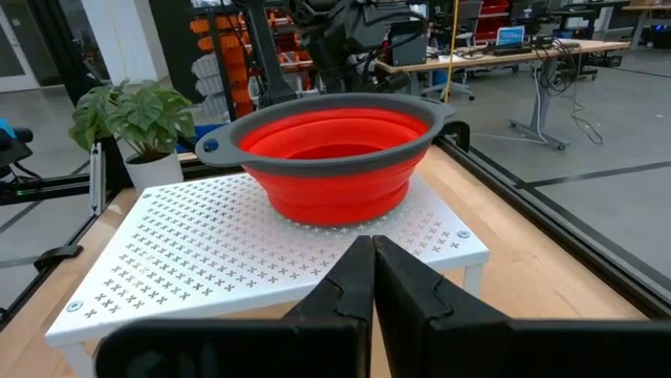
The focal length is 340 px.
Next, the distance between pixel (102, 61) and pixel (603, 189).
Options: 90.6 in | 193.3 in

193.3 in

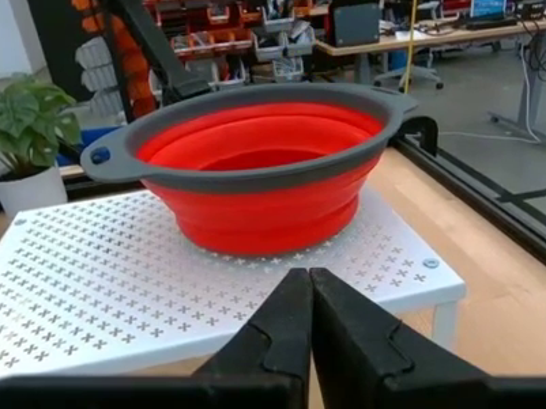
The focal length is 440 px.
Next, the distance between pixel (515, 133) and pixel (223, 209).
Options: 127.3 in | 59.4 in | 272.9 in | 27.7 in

127.3 in

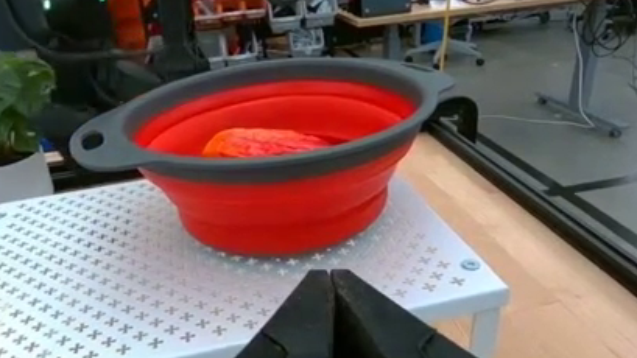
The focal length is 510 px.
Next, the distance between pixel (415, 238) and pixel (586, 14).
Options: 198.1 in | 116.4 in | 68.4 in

116.4 in

